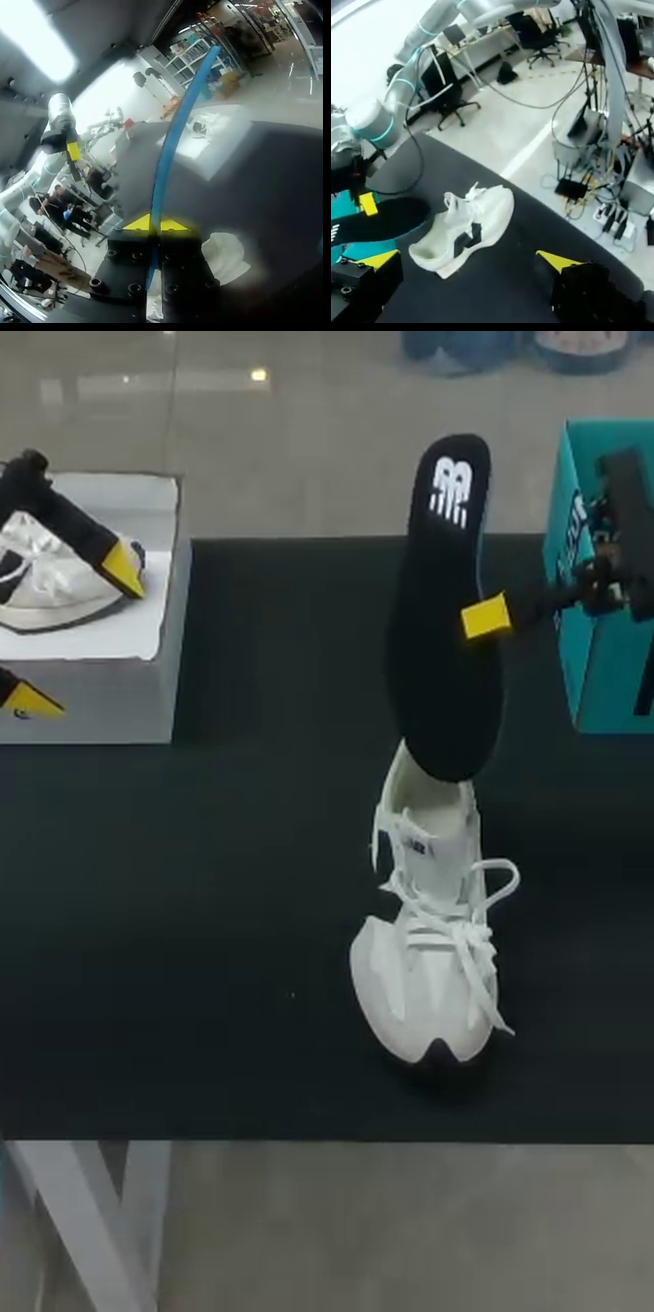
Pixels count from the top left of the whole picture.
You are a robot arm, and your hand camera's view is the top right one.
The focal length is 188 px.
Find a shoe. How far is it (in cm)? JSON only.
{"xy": [461, 230], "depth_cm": 39.9}
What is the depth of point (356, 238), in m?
0.265
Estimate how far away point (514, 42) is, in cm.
318.7
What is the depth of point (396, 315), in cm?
41.6
